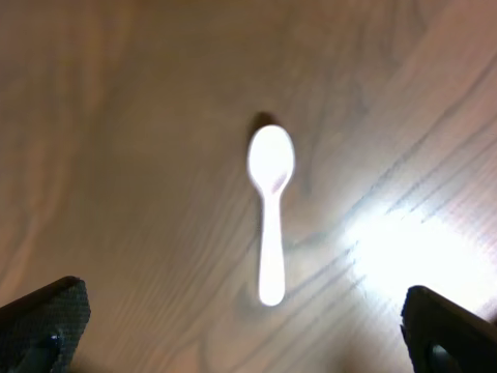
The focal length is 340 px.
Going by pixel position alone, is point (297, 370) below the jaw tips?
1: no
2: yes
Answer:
2
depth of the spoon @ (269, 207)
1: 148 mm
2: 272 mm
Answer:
2
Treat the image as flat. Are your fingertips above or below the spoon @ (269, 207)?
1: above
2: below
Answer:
2
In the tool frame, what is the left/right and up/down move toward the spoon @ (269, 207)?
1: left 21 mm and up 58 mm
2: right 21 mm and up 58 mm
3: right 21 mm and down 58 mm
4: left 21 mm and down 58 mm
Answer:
3
